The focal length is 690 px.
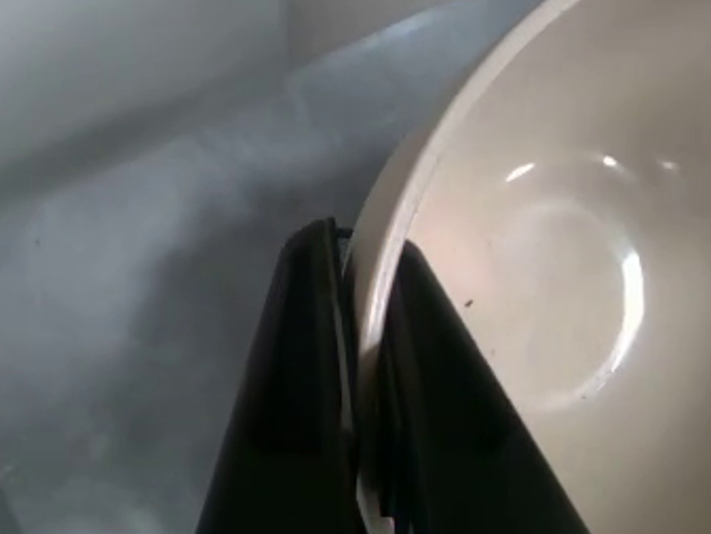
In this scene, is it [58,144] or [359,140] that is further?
[359,140]

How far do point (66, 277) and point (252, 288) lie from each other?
19.0cm

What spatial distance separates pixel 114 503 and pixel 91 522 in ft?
0.104

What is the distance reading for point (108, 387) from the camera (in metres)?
0.693

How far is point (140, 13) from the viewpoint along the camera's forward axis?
322 mm

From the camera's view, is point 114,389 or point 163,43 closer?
point 163,43

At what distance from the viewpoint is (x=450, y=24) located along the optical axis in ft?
2.400

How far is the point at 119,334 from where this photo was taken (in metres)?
0.692

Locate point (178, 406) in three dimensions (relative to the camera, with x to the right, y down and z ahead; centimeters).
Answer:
(-18.6, 14.6, 70.5)

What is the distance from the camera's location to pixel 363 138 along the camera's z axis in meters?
0.723

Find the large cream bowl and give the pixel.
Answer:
(684, 273)

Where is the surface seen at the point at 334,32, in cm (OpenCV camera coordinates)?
(-1.8, -18.6, 55.0)

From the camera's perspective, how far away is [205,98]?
0.509 meters

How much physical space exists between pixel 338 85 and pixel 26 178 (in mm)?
343

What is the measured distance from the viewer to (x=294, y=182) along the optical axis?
0.714 meters

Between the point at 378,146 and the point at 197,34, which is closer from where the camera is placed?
the point at 197,34

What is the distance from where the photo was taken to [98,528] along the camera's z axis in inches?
27.41

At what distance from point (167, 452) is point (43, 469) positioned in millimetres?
130
